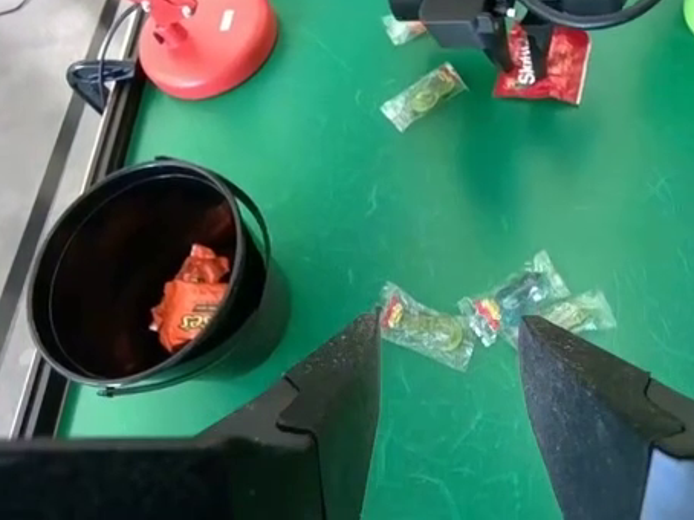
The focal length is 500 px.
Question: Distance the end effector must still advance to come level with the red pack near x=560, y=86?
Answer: 337 millimetres.

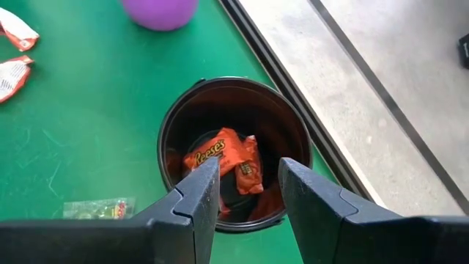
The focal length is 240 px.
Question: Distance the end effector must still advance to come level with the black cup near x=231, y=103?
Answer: 180 millimetres.

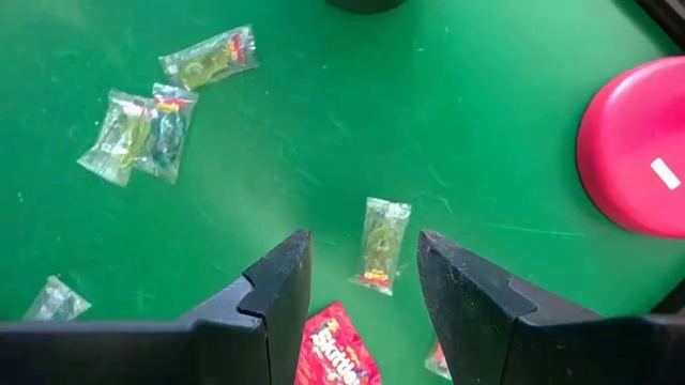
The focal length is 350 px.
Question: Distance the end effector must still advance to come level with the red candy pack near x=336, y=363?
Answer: 122 millimetres.

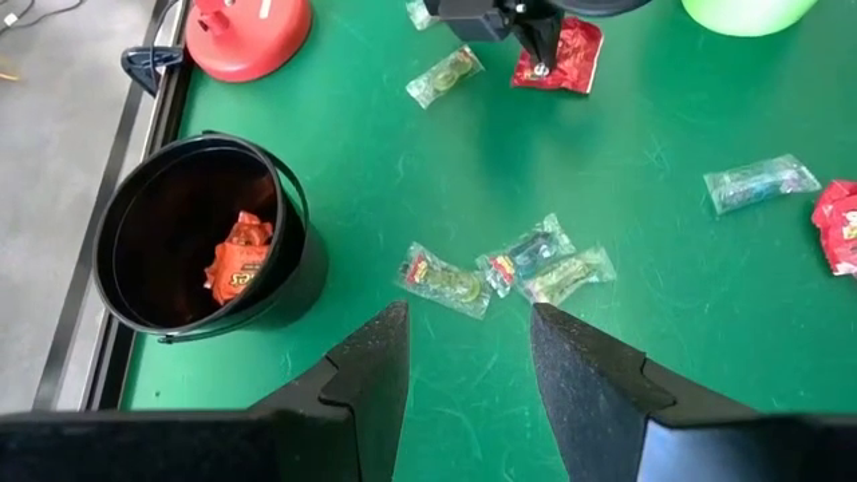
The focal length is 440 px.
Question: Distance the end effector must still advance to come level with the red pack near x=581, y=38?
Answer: 339 millimetres.

